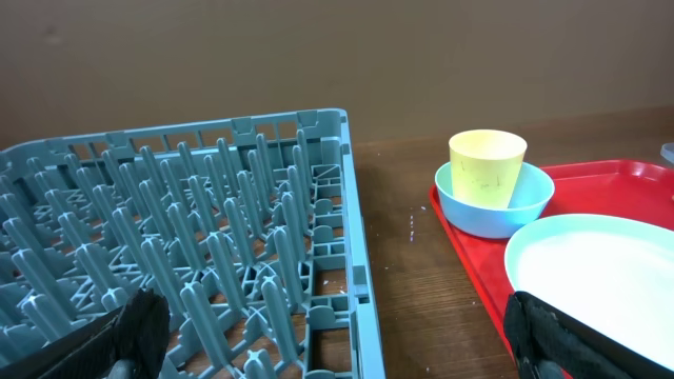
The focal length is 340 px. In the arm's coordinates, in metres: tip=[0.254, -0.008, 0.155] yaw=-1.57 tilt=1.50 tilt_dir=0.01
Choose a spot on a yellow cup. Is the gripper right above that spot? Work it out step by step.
Yellow cup: at (486, 151)
Spot straight below the gripper: below the picture
Offset right in the picture ≈ 0.150 m
Offset up in the picture ≈ 0.268 m
Picture right, in the arm's axes = (cos(yaw), sin(yaw)) = (cos(-1.57), sin(-1.57)) = (0.001, -1.000)
Picture up, in the arm's axes = (-sin(yaw), cos(yaw)) = (1.000, 0.001)
Move = offset right * picture right + offset up * picture up = 0.150 * (0.001, -1.000) + 0.268 * (1.000, 0.001) = (0.268, -0.150) m
New position = tip + move = (0.254, -0.008) + (0.268, -0.150) = (0.522, -0.158) m
Length of the move = sqrt(0.268^2 + (-0.150)^2) = 0.307 m
Lined up (within 0.02 m)? 0.307 >= 0.02, so no
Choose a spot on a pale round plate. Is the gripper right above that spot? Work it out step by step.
Pale round plate: at (591, 261)
Spot straight below the gripper: below the picture
Offset right in the picture ≈ 0.222 m
Offset up in the picture ≈ 0.174 m
Picture right, in the arm's axes = (cos(yaw), sin(yaw)) = (cos(-1.57), sin(-1.57)) = (0.001, -1.000)
Picture up, in the arm's axes = (-sin(yaw), cos(yaw)) = (1.000, 0.001)
Move = offset right * picture right + offset up * picture up = 0.222 * (0.001, -1.000) + 0.174 * (1.000, 0.001) = (0.174, -0.222) m
New position = tip + move = (0.254, -0.008) + (0.174, -0.222) = (0.428, -0.230) m
Length of the move = sqrt(0.174^2 + (-0.222)^2) = 0.282 m
Lined up (within 0.02 m)? 0.282 >= 0.02, so no
